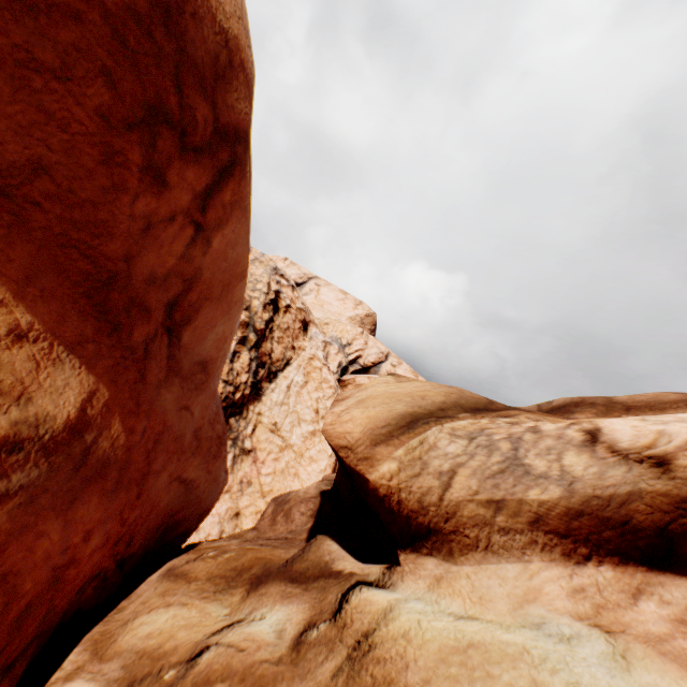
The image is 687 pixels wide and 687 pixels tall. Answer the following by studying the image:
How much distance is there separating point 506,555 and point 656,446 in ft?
5.85

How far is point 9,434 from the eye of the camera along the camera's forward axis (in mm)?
2699

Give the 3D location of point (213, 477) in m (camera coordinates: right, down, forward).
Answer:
(-3.01, 3.09, 7.93)

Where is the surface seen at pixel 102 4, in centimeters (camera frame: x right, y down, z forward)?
(-191, -268, 272)

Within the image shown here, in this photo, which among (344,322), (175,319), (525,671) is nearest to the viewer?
(525,671)

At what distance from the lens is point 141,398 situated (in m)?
4.29

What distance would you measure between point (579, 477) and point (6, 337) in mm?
5139

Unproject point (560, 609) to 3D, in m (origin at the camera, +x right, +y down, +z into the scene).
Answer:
(1.95, 2.38, 3.07)

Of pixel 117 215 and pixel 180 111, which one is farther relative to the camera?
pixel 180 111

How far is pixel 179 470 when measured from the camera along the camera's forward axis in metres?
6.17

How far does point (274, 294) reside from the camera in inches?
1153

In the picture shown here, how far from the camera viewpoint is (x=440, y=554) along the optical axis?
12.6 feet

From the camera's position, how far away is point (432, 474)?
3865 mm

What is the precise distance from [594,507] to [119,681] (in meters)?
4.89

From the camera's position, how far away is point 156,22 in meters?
3.15

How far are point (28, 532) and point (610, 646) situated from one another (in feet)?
16.1

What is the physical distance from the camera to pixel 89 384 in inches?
135

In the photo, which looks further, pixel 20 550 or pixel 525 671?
pixel 20 550

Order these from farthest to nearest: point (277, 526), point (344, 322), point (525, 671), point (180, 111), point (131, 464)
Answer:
point (344, 322)
point (277, 526)
point (131, 464)
point (180, 111)
point (525, 671)

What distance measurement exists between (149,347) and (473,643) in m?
4.53

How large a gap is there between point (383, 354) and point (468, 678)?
3932 centimetres

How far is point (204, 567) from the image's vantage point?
4754 millimetres
